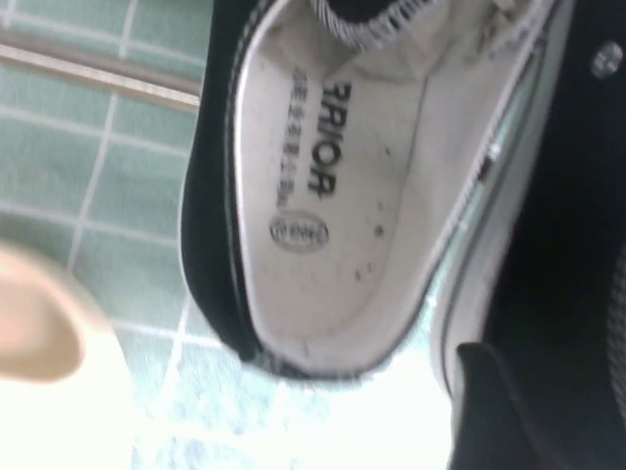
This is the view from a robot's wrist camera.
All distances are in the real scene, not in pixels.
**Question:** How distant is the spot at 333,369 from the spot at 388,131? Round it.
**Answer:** Roughly 4 inches.

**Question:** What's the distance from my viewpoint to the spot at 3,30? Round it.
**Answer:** Roughly 10 inches.

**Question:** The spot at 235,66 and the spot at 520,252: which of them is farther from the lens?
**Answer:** The spot at 520,252.

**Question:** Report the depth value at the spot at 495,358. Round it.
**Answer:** Roughly 4 inches.

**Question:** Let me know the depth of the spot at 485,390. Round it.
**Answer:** Roughly 4 inches.

